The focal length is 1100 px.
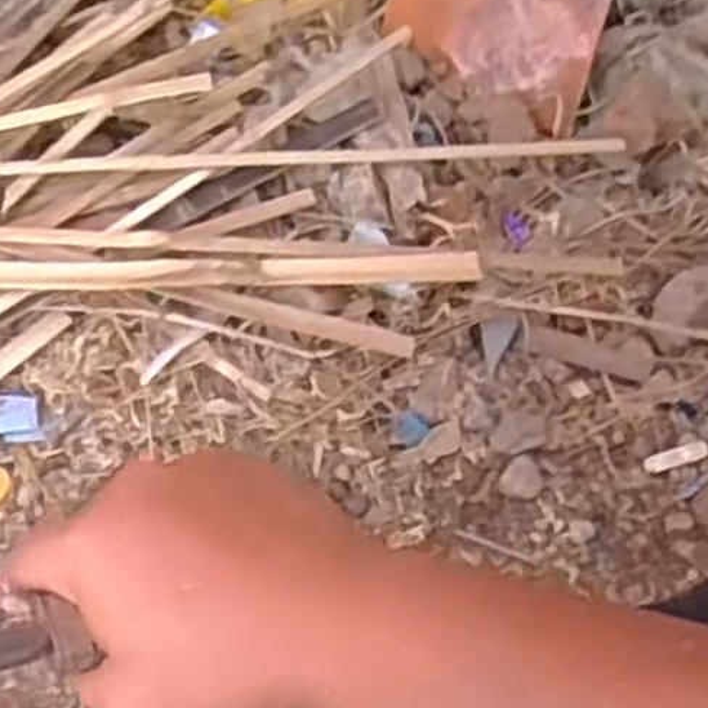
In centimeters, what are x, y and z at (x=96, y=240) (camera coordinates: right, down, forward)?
(-21.4, -9.4, 91.5)

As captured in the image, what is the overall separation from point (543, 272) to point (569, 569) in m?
0.271

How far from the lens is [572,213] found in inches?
39.87

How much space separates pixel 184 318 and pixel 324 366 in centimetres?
12.5

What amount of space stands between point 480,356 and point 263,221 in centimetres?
22.3

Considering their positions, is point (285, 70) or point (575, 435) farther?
point (285, 70)

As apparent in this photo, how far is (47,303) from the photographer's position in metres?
0.932

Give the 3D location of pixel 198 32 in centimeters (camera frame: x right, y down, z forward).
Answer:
(-15.8, -32.2, 113.9)

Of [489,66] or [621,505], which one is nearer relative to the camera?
[621,505]

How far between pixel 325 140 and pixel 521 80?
0.200 metres

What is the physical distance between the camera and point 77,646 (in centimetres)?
35.6

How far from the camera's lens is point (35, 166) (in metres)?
0.957

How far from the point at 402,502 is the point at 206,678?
1.861 ft

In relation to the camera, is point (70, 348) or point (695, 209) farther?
point (695, 209)

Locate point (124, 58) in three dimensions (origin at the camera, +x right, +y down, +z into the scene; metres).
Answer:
(-0.227, -0.288, 1.103)

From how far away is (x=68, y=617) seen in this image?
356 millimetres

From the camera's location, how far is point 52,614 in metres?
0.356

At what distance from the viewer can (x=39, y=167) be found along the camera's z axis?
957 millimetres

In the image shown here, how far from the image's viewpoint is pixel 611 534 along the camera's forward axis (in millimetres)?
900

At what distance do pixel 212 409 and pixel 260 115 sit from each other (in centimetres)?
27.9

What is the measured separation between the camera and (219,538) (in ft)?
1.135
